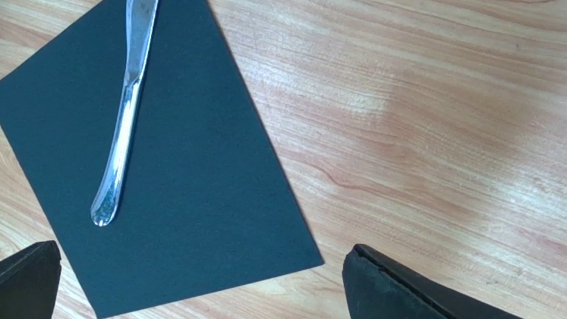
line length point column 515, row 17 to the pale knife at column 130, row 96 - 20.8 cm
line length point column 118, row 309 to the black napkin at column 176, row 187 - 12.3 cm
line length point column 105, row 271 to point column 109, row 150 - 9.8 cm
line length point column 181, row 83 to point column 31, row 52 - 12.2 cm
